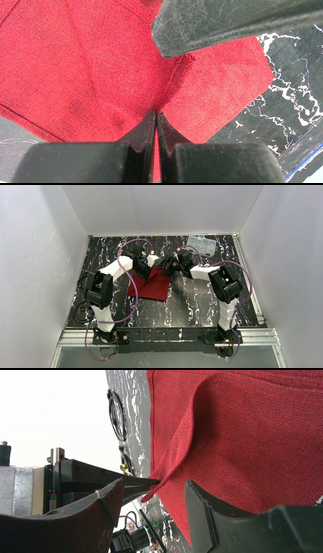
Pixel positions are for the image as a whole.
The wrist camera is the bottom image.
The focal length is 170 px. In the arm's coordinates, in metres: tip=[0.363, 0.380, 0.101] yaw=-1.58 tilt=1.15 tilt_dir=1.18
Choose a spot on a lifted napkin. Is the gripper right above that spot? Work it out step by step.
Lifted napkin: pixel (247, 446)
Where the gripper would land: (218, 463)
Error right in the image ≈ 0.029 m
Error up in the image ≈ 0.031 m
Image right, in the arm's axes = (cos(yaw), sin(yaw)) = (cos(-1.58), sin(-1.58)) = (-0.009, -1.000)
Image up, in the arm's axes = (-sin(yaw), cos(yaw)) = (1.000, -0.009)
Move = error right · image right + error up · image up = 0.029 · (-0.009, -1.000) + 0.031 · (1.000, -0.009) = (0.031, -0.029) m
Goal = tip + move = (0.363, 0.380) + (0.031, -0.029) = (0.394, 0.351) m
Length of the move = √(0.031² + (-0.029)²) = 0.042 m
Lined up (within 0.02 m)? 0.042 ≥ 0.02, so no
